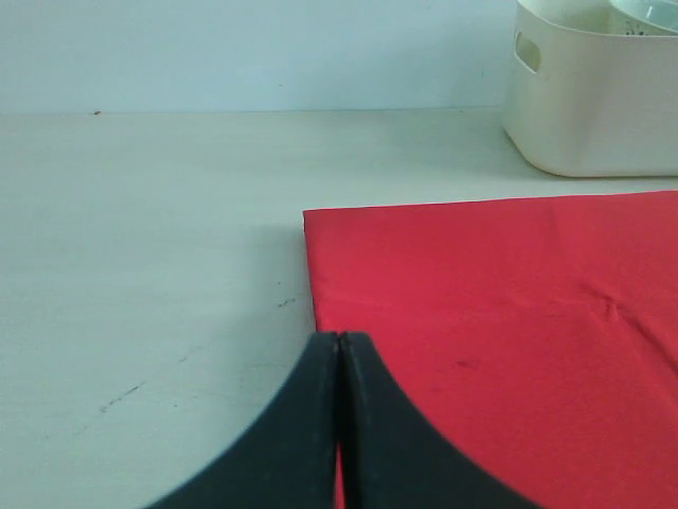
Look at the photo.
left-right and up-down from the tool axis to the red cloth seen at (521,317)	119 millimeters to the right / 102 millimeters down.
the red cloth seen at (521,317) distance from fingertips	255 millimeters.
